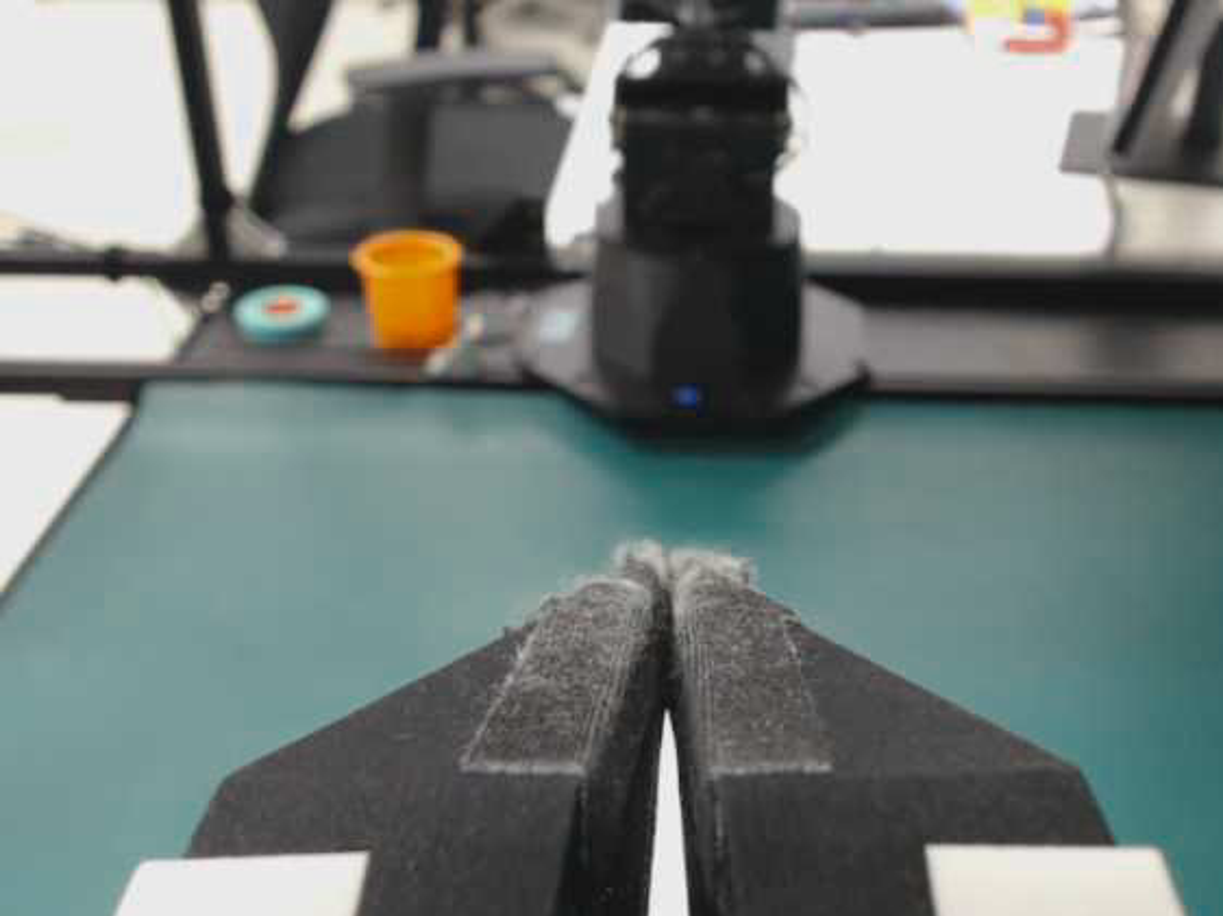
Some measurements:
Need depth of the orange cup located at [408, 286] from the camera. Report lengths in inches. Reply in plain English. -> The camera is separated from the orange cup located at [408, 286] by 32 in.
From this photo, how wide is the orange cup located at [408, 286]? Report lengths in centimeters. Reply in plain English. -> The estimated width of the orange cup located at [408, 286] is 6 cm.
